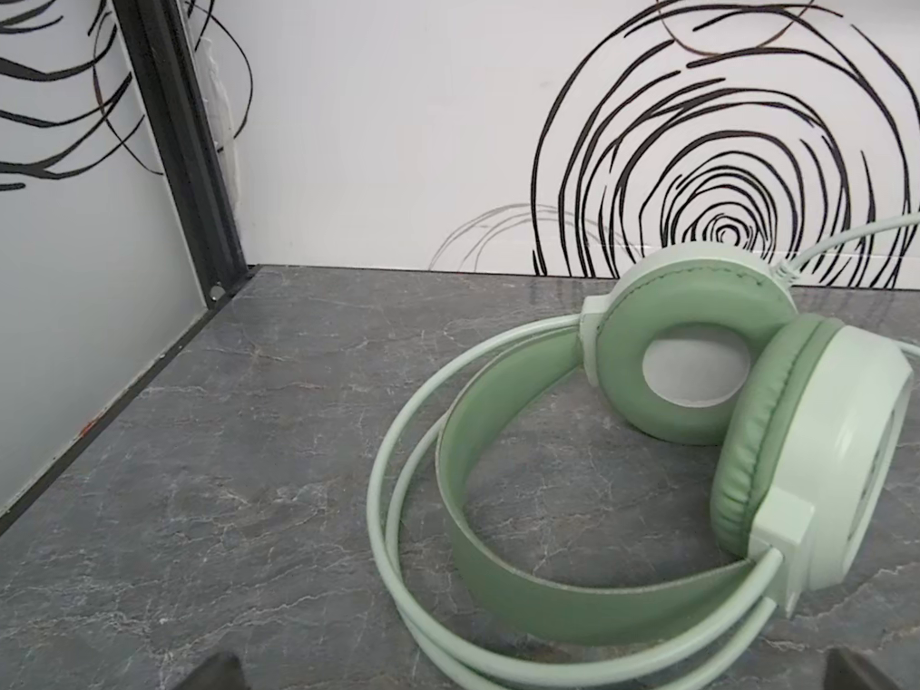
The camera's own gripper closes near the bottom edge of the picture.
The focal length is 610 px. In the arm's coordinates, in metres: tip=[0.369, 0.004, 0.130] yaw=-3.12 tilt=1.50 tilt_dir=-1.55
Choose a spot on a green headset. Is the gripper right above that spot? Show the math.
Green headset: pixel (698, 349)
Going straight down, the gripper lands: below the image
Error right in the image ≈ 0.082 m
Error up in the image ≈ 0.192 m
Image right, in the arm's axes = (cos(yaw), sin(yaw)) = (cos(-3.12), sin(-3.12)) = (-1.000, -0.022)
Image up, in the arm's axes = (-sin(yaw), cos(yaw)) = (0.022, -1.000)
Move = error right × image right + error up × image up = 0.082 × (-1.000, -0.022) + 0.192 × (0.022, -1.000) = (-0.078, -0.194) m
Target = tip + move = (0.369, 0.004) + (-0.078, -0.194) = (0.291, -0.190) m
Length of the move = √((-0.078)² + (-0.194)²) = 0.209 m
Lined up (within 0.02 m)? 0.209 ≥ 0.02, so no
